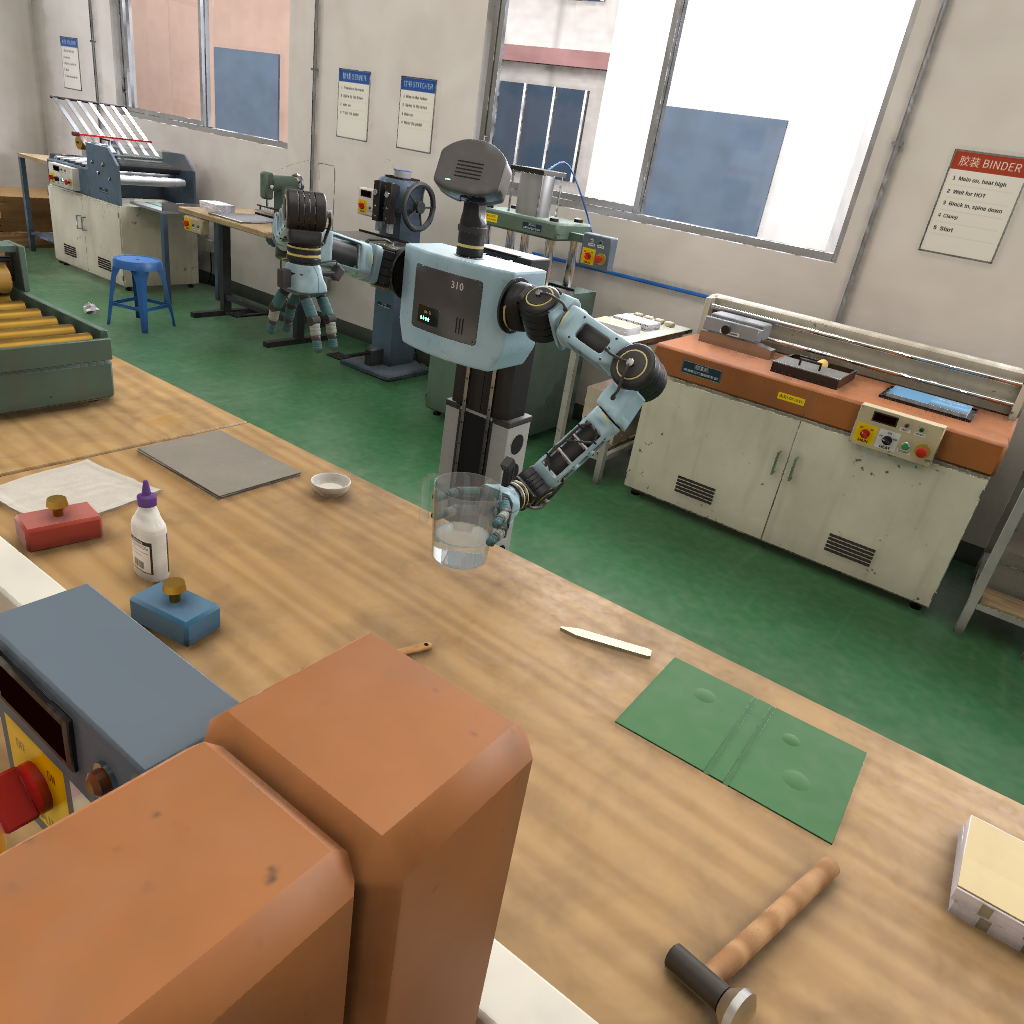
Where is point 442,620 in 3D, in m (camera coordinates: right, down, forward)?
(-0.118, 0.185, 1.275)

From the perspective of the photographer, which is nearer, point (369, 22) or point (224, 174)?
point (369, 22)

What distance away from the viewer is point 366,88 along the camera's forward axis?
16.882ft

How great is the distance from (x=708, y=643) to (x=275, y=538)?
1847 mm

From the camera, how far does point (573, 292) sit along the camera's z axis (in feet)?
13.716

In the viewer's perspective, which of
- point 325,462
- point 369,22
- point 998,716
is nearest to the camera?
point 325,462

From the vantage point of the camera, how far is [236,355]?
5047mm

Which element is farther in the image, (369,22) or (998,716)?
(369,22)

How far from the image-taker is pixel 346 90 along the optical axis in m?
5.252

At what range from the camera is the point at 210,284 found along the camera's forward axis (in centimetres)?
679.0

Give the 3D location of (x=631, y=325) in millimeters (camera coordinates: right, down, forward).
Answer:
(605, -943, 3783)

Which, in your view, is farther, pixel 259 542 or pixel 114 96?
pixel 114 96

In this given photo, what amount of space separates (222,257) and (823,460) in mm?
4670

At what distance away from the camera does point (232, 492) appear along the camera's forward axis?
1557 millimetres

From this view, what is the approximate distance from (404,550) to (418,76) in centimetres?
450.9

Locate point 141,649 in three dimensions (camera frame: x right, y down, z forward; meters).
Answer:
(-0.243, 0.090, 0.491)

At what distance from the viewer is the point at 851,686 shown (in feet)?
8.769

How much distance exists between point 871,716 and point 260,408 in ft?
11.139

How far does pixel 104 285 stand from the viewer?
6205 millimetres

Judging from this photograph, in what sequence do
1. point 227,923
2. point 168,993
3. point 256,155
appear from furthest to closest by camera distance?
point 256,155 → point 227,923 → point 168,993

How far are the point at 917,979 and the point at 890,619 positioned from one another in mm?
2611

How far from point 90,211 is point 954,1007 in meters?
7.202

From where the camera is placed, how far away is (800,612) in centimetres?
309.0
